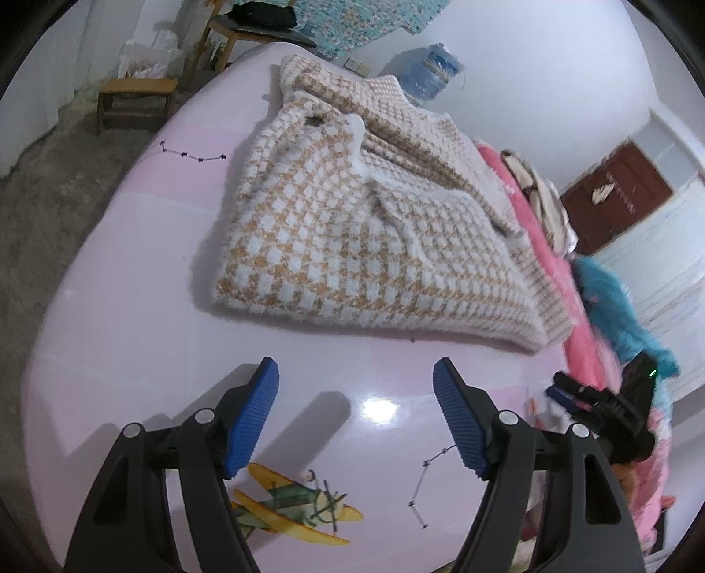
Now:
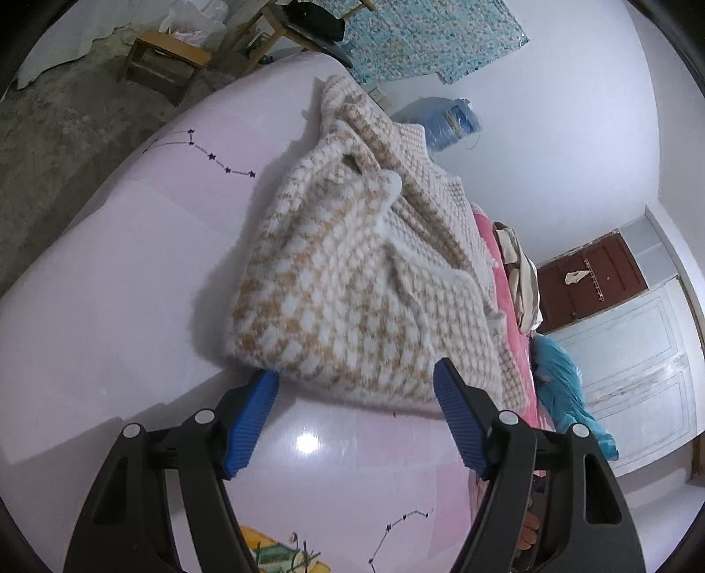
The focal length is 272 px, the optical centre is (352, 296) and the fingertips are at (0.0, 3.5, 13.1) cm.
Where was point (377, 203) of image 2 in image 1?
[342, 145]
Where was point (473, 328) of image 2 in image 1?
[477, 239]
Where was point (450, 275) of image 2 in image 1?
[442, 195]
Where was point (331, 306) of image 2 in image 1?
[305, 242]
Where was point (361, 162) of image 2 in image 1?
[326, 119]
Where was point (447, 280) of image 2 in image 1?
[437, 199]
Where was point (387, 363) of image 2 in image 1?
[374, 279]
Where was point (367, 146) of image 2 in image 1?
[330, 104]
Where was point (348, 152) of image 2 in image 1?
[310, 114]
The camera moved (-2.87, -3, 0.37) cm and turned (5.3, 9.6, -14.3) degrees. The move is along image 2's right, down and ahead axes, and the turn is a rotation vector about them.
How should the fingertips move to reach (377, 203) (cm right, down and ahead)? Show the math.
Same point in image 1: (342, 145)
Lens distortion: large, but it mostly cancels out here
Without the rotation = (342, 145) rotated by (-5.3, -9.6, 14.3) degrees = (331, 172)
Parallax in x = 331 − 377 = -46 px
Pixels from centre = 331 − 352 = -21 px
Depth = (focal length × move right − pixels from centre × move ahead) ÷ parallax = (272 × (-2.87) − (-21) × 0.37) ÷ (-46) = (-780.64 − (-7.77)) ÷ (-46) = -772.87 ÷ (-46) = 16.8 cm
Right of the camera ≈ 1.7 cm
Down from the camera ≈ -6.0 cm
Offset = (right, down, depth) − fingertips = (1.7, -6.0, 16.8) − (0.0, 3.5, 13.1) = (1.7, -9.5, 3.7) cm
Between the fingers? no
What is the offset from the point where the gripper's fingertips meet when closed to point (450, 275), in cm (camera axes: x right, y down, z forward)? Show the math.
Same point in image 1: (442, 195)
Lens distortion: too large to triangulate
Estimated depth ≈ 22.4 cm
Right of the camera ≈ 8.5 cm
Down from the camera ≈ -1.8 cm
Offset = (right, down, depth) − fingertips = (8.5, -1.8, 22.4) − (0.0, 3.5, 13.1) = (8.5, -5.3, 9.3) cm
Between the fingers? no
